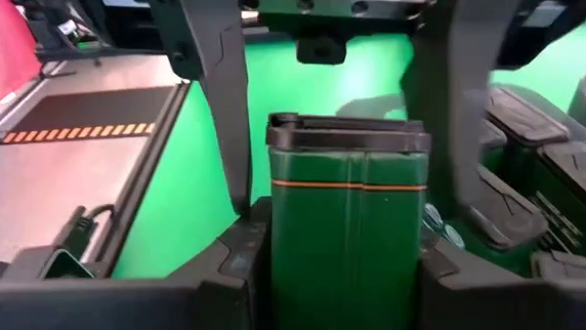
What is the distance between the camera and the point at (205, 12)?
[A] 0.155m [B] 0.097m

B

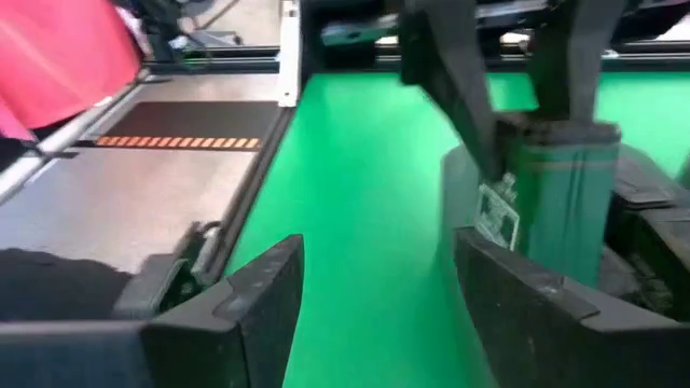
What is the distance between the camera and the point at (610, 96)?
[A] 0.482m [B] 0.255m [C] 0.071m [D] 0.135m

A

